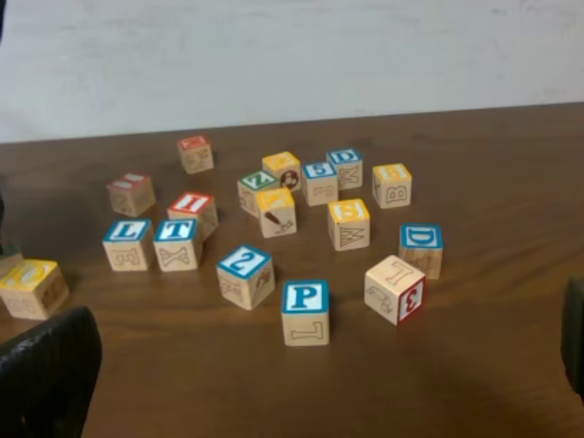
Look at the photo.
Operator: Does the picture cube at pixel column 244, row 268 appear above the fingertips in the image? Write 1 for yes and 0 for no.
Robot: 1.
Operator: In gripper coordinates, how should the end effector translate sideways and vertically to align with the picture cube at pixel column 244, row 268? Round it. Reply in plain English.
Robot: In the gripper's frame, pointing the fingers straight at the picture cube at pixel column 244, row 268 calls for a shift of 0.06 m to the left and 0.12 m down.
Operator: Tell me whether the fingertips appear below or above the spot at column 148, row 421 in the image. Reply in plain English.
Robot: In the image, the fingertips are above the spot at column 148, row 421.
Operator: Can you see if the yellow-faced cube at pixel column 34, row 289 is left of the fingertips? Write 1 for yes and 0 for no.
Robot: 1
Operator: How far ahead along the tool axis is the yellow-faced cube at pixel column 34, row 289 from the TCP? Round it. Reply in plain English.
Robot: Approx. 0.18 m.
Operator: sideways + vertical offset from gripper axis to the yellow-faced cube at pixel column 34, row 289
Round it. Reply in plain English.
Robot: The in-plane displacement from the gripper axis to the yellow-faced cube at pixel column 34, row 289 amounts to 0.20 m to the left and 0.13 m down.
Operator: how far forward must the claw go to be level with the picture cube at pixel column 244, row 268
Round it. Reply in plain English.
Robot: Roughly 0.20 m ahead of the tips.
